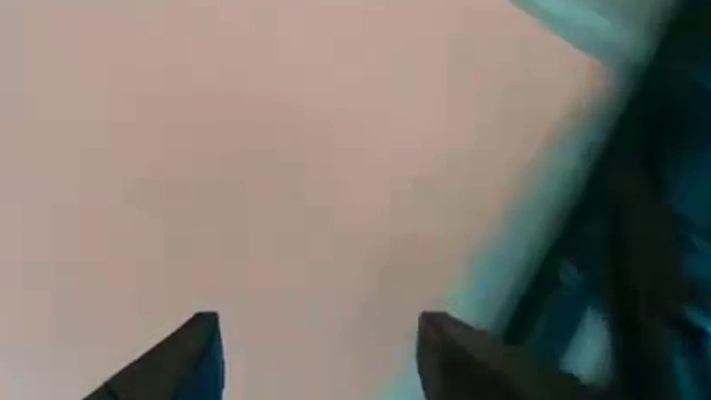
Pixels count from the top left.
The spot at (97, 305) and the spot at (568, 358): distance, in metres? 0.162 m
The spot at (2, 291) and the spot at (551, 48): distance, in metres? 0.197 m
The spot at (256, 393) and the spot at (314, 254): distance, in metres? 0.057 m
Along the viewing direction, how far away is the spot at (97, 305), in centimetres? 18.1 cm
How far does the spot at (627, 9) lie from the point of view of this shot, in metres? 0.202 m
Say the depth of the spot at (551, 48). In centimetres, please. 19.9 cm
